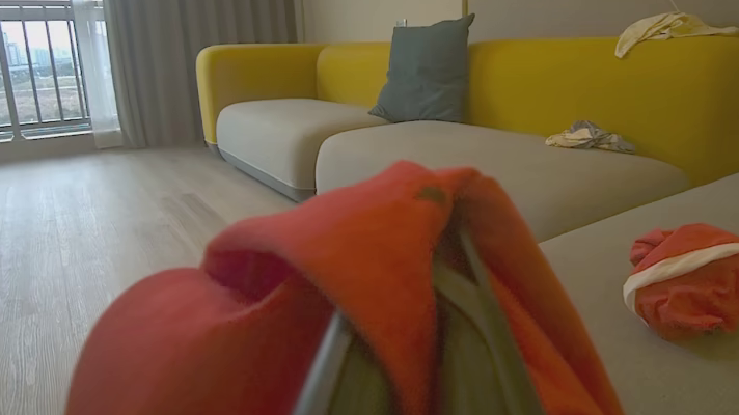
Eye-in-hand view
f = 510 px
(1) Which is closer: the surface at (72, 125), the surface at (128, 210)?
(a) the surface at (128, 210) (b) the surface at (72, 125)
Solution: (a) the surface at (128, 210)
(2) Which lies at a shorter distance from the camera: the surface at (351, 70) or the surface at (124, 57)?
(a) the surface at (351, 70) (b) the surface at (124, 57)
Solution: (a) the surface at (351, 70)
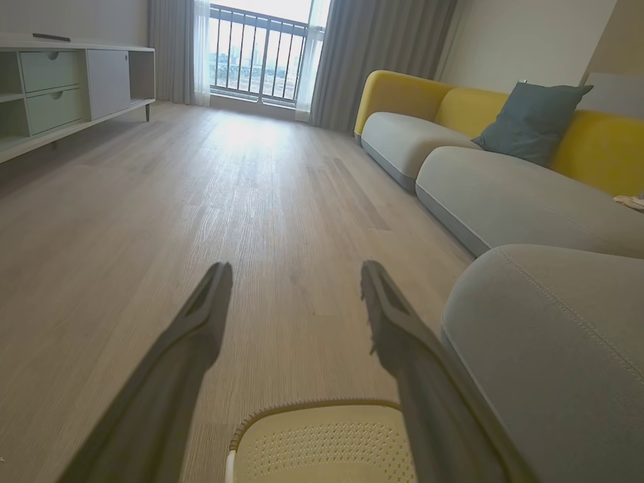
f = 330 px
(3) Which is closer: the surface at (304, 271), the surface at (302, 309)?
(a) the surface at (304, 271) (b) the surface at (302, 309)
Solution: (b) the surface at (302, 309)
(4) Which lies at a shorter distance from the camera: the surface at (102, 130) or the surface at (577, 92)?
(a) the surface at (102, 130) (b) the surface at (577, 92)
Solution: (b) the surface at (577, 92)
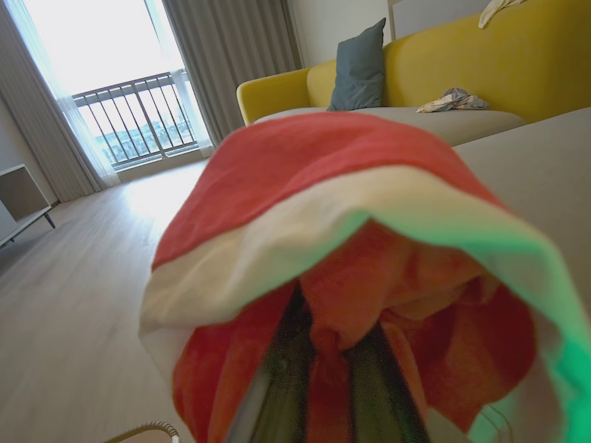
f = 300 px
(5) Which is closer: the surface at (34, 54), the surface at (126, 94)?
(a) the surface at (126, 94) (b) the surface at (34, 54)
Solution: (b) the surface at (34, 54)
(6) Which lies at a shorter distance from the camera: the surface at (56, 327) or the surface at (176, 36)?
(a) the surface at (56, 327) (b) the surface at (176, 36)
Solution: (a) the surface at (56, 327)
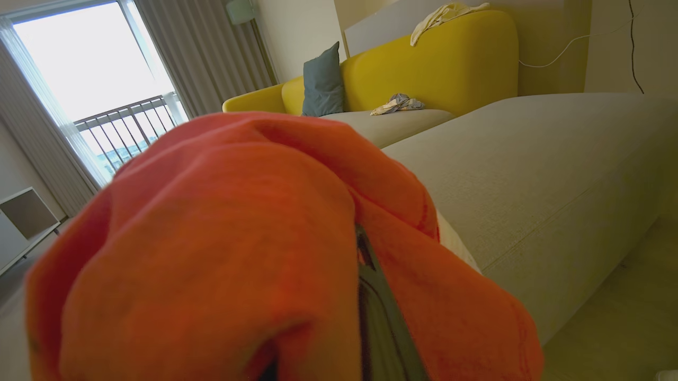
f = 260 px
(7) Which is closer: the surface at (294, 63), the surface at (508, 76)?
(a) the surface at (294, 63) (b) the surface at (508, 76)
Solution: (b) the surface at (508, 76)
